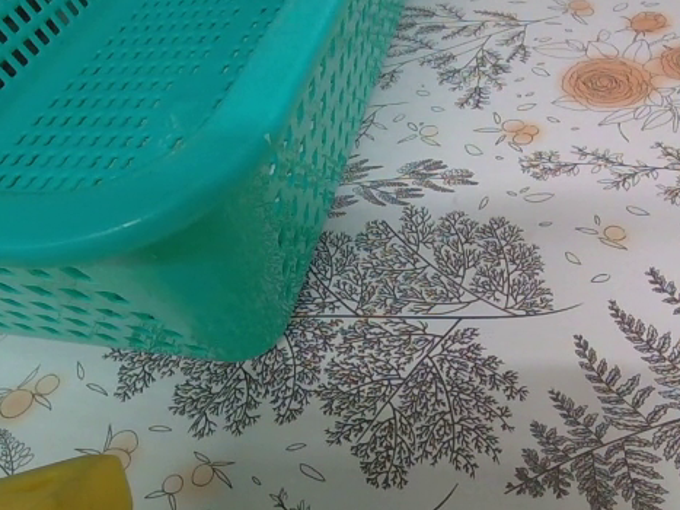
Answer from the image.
<question>How far is the teal basket at [147, 110] in front of your fingers, counting only the direction they point?
a. 89mm
b. 230mm
c. 143mm
d. 369mm</question>
<answer>b. 230mm</answer>
<question>Which way is the teal basket at [147, 110] from the fingertips, left or right, and how far?
a. left by 133mm
b. right by 133mm</question>
<answer>a. left by 133mm</answer>
<question>Where is the teal basket at [147, 110] vertically relative to where my hand is pointing, in the wrist camera image?</question>
<answer>up by 18mm</answer>
